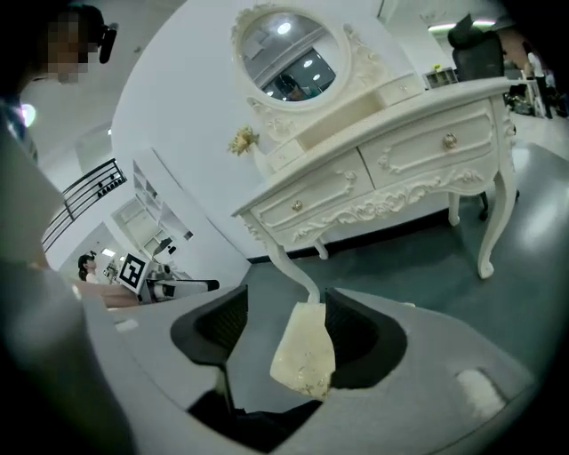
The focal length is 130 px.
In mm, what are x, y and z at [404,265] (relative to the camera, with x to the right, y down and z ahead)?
(717, 228, 613)

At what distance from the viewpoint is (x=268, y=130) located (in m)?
0.605

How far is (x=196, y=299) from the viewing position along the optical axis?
0.207 feet

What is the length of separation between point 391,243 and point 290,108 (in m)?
1.009

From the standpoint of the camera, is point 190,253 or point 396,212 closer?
point 396,212

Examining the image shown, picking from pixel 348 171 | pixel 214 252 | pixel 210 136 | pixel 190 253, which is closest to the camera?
pixel 348 171

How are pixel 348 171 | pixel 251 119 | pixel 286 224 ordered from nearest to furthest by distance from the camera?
1. pixel 348 171
2. pixel 286 224
3. pixel 251 119

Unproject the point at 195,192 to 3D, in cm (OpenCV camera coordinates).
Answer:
(-88.7, -34.6, 119.2)

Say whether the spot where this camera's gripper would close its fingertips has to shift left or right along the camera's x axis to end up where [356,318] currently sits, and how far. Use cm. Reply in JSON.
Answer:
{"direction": "right", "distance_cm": 4.5}

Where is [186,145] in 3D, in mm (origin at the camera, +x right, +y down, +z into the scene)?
(-794, -669, 860)

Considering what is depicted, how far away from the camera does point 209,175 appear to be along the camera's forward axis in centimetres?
98.4

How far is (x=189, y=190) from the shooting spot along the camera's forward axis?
1212 mm

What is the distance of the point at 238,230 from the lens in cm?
133.7

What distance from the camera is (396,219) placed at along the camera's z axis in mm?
708

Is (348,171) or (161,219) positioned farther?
(161,219)

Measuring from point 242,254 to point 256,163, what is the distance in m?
1.252

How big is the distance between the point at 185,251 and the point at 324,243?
1363 mm

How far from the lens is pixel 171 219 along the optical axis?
156.7 centimetres

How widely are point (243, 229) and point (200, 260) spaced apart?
604 millimetres

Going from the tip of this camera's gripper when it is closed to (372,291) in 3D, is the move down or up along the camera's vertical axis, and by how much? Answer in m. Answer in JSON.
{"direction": "down", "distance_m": 0.325}

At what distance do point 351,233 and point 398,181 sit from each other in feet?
2.298

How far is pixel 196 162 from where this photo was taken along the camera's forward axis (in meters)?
0.935

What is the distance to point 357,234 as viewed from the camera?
89.0 cm

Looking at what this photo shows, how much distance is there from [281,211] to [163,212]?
175.0 cm

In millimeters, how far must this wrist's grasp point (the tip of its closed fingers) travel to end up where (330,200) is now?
307

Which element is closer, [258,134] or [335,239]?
[258,134]

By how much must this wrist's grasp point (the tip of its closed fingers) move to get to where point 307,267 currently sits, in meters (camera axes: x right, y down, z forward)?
(0.218, 0.310, 1.029)
